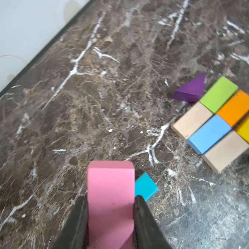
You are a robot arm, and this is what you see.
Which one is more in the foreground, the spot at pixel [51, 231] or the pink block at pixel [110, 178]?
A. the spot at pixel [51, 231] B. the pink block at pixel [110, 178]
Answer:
B.
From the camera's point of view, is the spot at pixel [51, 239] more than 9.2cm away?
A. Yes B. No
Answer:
A.
